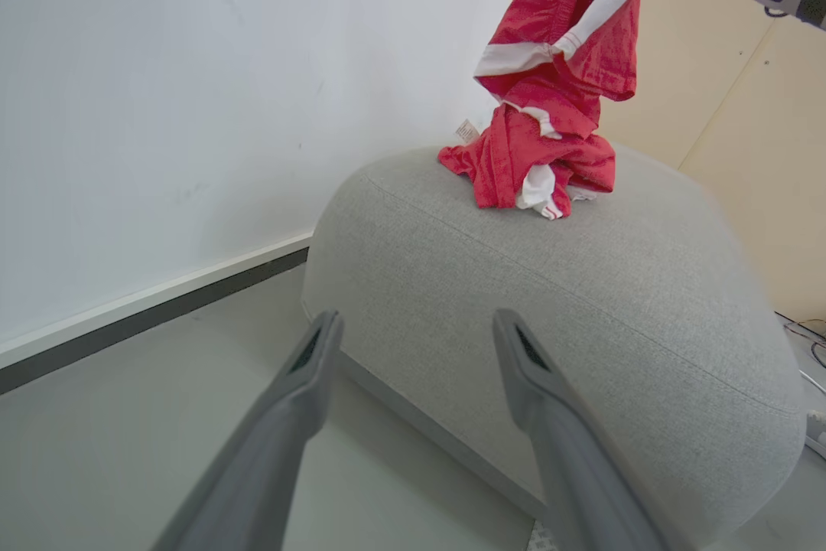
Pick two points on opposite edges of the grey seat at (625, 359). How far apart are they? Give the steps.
Actual span ≈ 51.2 cm
Endpoints: (370, 164), (785, 482)
Span in the image = √((785 − 370)² + (482 − 164)²) = 523 px
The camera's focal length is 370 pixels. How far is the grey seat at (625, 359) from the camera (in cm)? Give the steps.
Depth = focal length × actual span ÷ span in the image = 370 × 51.2 ÷ 523 = 36.2 cm
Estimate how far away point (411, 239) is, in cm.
39.2
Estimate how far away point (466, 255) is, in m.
0.375
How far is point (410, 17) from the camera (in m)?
0.670
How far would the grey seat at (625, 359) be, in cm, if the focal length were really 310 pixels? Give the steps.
Depth = focal length × actual span ÷ span in the image = 310 × 51.2 ÷ 523 = 30.3 cm
